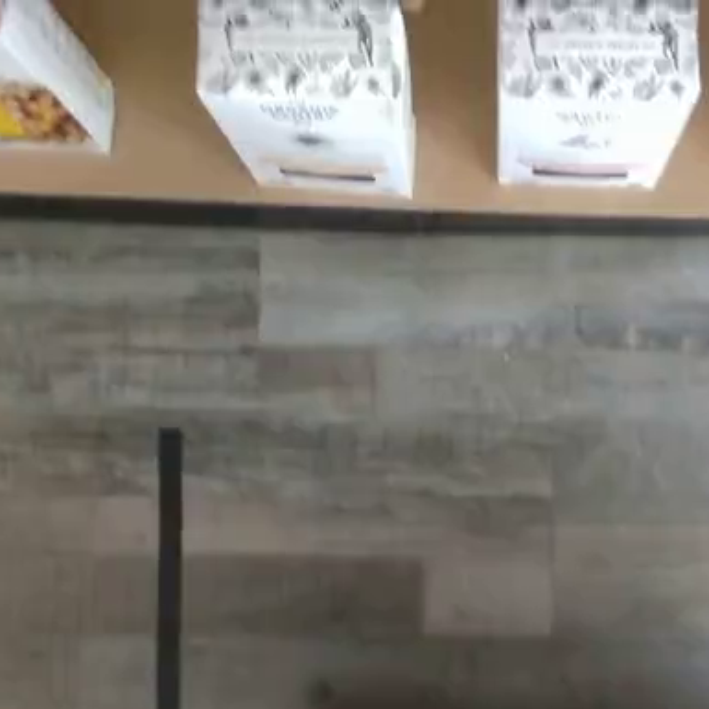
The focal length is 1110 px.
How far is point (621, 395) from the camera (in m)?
0.917
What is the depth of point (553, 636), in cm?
90.3
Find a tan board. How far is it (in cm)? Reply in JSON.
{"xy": [174, 157], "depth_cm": 86.1}
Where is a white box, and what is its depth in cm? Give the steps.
Position in the image: (599, 74)
Endpoints: (499, 93), (698, 93)
Size in pixels = 698 - 499 = 199 px
Physical size ≈ 12.1 cm
Distance = focal length × physical size / size in pixels = 1110 × 12.1 / 199 = 67.5 cm
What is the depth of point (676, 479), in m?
0.911
